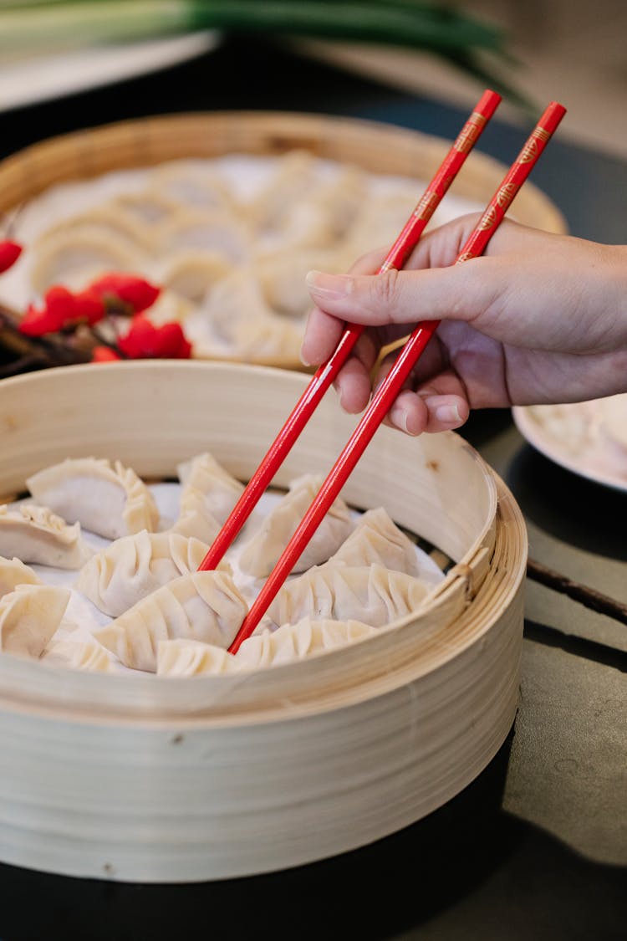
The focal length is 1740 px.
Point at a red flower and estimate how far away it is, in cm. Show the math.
Location: (62, 311)
Edge pixels: (20, 323), (102, 300)
Apparent size = √((102 - 20)² + (323 - 300)²) = 85 px
True size ≈ 3.8 cm
Distance from the camera = focal length × true size / apparent size = 1740 × 3.8 / 85 = 77.8 cm
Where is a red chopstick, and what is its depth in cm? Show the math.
Location: (398, 373)
Edge pixels: (232, 652), (559, 105)
Apparent size = √((559 - 232)² + (652 - 105)²) = 637 px
True size ≈ 23.0 cm
Distance from the camera = focal length × true size / apparent size = 1740 × 23.0 / 637 = 62.8 cm
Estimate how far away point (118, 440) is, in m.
0.732
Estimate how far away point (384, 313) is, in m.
0.630
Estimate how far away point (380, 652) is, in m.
0.545
